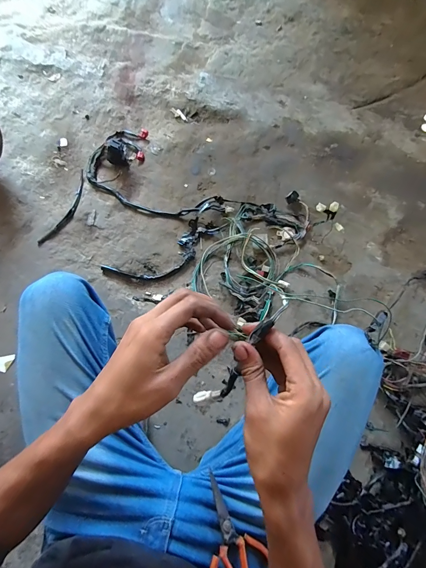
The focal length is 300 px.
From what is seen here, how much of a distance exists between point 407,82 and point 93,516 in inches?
58.03

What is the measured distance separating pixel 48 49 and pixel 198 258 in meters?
1.05

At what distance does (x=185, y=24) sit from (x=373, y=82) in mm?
762

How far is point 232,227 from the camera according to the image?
2.849 ft

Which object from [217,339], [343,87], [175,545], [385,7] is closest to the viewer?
[217,339]

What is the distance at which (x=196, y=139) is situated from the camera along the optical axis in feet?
3.33

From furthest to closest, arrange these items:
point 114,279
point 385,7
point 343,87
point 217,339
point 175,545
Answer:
point 385,7 → point 343,87 → point 114,279 → point 175,545 → point 217,339

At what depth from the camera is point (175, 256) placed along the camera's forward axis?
2.874 ft

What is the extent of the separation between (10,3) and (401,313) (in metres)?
1.88

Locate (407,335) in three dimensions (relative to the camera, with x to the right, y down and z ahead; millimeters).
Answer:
(502, 132, 776)

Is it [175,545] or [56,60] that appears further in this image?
[56,60]

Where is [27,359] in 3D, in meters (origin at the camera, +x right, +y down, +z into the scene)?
(-0.271, 0.111, 0.440)

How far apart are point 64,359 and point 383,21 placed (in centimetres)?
156.0

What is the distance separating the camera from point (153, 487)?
43.2 centimetres

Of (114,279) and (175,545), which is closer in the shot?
(175,545)

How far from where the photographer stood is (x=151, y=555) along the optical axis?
15.35 inches

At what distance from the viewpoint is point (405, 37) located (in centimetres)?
111.4

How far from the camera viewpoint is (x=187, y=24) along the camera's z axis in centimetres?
120.6

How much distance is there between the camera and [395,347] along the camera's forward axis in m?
0.75

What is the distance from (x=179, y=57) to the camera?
3.748 feet

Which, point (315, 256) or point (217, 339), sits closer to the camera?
point (217, 339)

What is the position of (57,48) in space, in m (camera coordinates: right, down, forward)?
(-0.595, -0.903, 1.152)

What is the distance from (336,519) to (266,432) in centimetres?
58.7
